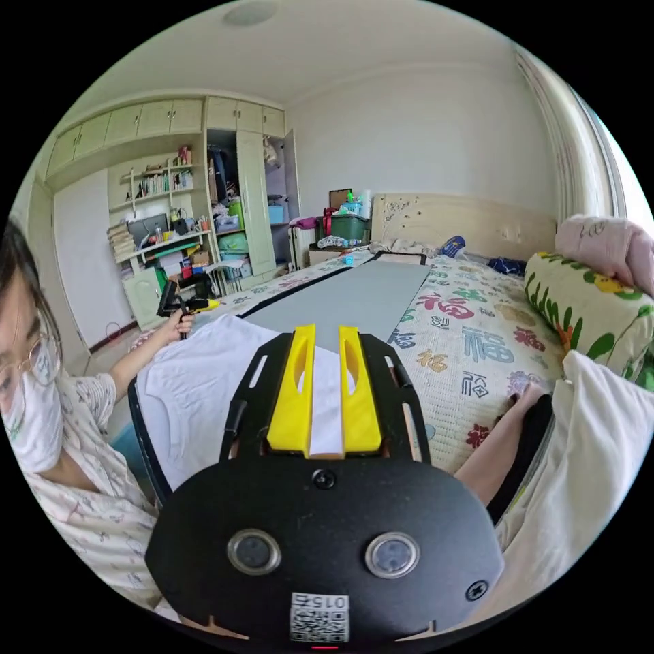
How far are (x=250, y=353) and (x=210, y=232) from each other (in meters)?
3.149

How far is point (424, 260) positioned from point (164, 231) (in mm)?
3940

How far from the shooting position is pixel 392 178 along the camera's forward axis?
7.615ft

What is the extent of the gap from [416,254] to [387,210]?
1073 millimetres

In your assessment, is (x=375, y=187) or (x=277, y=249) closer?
(x=375, y=187)

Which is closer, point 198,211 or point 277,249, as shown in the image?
point 198,211

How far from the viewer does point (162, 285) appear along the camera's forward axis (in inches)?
93.82

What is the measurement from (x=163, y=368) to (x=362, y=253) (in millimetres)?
2313

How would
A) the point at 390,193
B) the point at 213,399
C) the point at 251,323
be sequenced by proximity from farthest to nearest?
the point at 390,193
the point at 251,323
the point at 213,399

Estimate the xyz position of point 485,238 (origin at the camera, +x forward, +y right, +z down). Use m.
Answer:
(1.923, 2.228, -1.305)

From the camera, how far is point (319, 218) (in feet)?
9.443

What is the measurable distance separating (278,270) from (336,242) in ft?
5.639

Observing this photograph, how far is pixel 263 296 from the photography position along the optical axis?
3.614 ft

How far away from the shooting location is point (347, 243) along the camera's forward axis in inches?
104.26

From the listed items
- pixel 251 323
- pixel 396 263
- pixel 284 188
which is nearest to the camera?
pixel 251 323

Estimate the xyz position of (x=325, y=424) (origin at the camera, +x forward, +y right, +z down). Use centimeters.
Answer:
(36.1, 0.3, 18.3)

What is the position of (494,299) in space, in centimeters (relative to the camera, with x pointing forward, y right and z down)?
(89.8, 103.7, -20.2)

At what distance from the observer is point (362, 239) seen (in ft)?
9.394

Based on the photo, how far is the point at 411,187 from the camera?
2.235 metres

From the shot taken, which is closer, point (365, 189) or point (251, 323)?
point (251, 323)

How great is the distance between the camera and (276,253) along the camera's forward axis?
398.3 cm

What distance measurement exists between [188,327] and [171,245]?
2934 mm

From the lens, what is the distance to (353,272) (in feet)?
4.720
